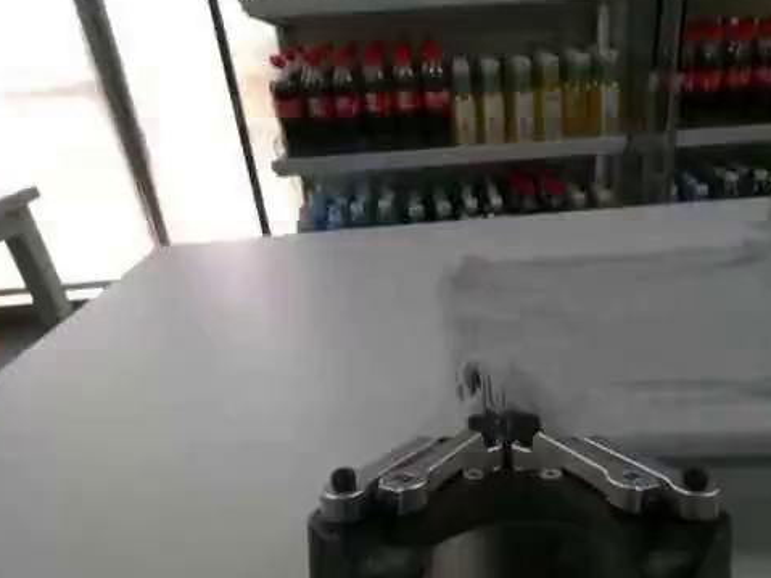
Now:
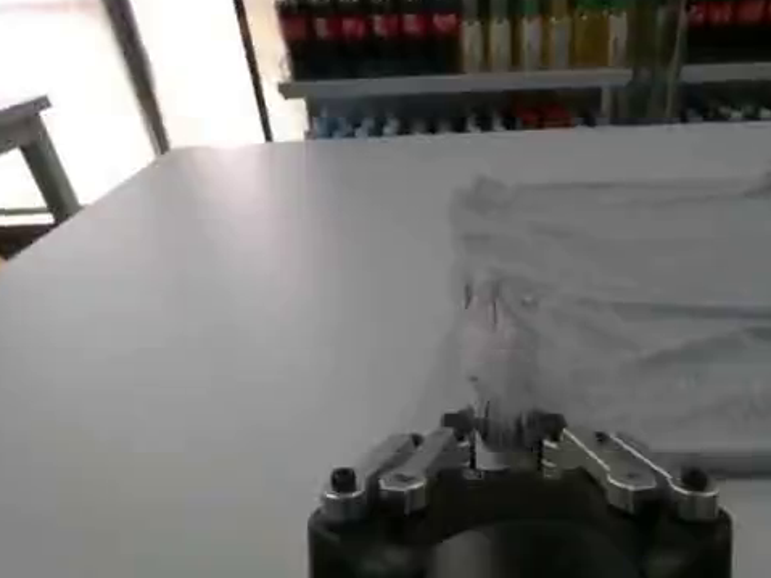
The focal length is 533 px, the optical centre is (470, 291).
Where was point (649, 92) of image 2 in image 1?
[644, 157]
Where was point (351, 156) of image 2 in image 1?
[347, 252]
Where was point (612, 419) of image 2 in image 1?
out of view
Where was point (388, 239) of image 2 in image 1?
[390, 358]
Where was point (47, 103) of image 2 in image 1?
[35, 194]
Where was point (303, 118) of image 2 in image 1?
[298, 194]
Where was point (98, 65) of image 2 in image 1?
[95, 146]
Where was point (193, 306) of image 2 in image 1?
[168, 460]
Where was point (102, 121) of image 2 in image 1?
[97, 200]
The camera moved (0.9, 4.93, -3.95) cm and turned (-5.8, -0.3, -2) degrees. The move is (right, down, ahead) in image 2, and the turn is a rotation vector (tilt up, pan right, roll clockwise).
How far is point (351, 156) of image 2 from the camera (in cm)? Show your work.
In image 1: (347, 252)
Lens distortion: small
With the camera's turn undone = (347, 252) rotated by (5.8, 0.3, 2) degrees = (351, 193)
Shift in y = 193 - 156 = 37 px
Pixels from centre = 193 - 291 = -98 px
Depth = (focal length * move down - pixels from centre * move ahead) / shift = (533 * 4.93 - (-98) * (-3.95)) / 37 = (2627.69 - 387.1) / 37 = 2240.59 / 37 = 60.6 cm
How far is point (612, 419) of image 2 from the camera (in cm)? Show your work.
In image 1: out of view, so can't triangulate
Depth ≈ 23.6 cm
